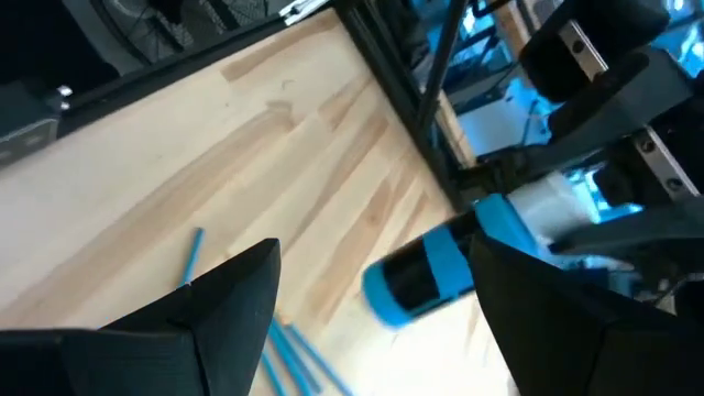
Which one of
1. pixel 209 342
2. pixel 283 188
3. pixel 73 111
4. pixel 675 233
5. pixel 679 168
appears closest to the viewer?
pixel 209 342

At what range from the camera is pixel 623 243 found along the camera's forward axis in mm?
128

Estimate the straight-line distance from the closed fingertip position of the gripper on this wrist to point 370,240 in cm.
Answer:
34.5

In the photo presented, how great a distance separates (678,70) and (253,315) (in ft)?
0.594

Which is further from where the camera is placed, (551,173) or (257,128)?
(257,128)

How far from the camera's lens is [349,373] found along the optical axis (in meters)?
0.380

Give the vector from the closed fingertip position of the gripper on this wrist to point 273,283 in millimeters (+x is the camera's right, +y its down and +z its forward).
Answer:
(-32, 6, -11)

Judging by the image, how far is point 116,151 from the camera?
0.267 m

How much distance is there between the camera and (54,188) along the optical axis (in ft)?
0.773

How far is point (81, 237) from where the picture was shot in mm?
241

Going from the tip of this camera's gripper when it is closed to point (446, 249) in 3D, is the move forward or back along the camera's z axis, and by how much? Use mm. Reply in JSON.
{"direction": "forward", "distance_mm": 39}

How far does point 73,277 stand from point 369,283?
20.3cm

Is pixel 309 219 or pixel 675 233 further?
pixel 309 219

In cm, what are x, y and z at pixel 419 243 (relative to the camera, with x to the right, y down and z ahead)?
(3.0, 2.1, 15.8)

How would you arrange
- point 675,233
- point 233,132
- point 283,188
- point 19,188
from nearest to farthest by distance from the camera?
point 675,233 → point 19,188 → point 233,132 → point 283,188

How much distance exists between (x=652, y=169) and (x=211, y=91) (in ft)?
1.090

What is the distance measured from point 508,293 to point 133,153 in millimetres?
285

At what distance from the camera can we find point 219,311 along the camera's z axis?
6.7 centimetres

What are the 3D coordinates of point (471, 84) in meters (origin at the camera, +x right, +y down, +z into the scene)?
(0.599, -0.549, 1.771)

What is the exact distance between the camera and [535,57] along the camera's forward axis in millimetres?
204

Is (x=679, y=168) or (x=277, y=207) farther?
(x=277, y=207)

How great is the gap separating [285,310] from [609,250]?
10.91 inches

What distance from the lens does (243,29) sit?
0.381m

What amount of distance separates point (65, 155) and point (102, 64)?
8.1 cm

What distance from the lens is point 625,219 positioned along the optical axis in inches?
5.17

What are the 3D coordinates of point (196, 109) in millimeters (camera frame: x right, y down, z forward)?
(-139, -77, 322)

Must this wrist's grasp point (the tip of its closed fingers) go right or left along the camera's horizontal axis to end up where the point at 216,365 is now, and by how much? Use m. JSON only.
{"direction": "left", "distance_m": 0.036}
